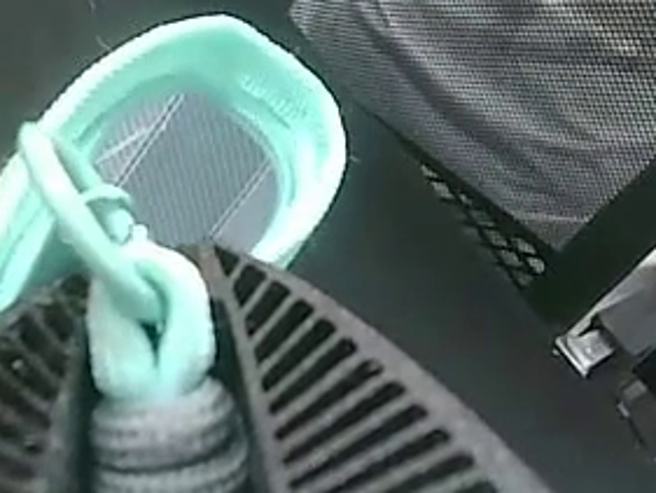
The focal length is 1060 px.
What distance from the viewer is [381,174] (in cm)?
54.6

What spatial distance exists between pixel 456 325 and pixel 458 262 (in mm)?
42

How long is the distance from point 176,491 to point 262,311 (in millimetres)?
21

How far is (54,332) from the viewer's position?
0.377 ft

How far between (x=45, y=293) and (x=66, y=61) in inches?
15.17

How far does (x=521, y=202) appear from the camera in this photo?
28.59 inches

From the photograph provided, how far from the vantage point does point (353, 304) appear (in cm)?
47.8

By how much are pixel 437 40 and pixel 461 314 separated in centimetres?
29.5

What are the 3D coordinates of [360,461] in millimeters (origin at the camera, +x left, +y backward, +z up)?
(-3, -96, -18)

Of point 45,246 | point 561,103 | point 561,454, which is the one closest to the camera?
point 45,246

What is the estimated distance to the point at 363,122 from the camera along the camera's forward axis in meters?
0.566

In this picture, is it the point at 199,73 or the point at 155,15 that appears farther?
the point at 155,15

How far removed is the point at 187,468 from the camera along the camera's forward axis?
110 mm

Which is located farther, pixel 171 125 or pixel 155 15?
pixel 155 15

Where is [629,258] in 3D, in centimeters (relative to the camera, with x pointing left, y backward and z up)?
(-18.2, -66.8, -0.6)

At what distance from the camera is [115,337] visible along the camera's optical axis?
0.371ft

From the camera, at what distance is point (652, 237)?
648mm
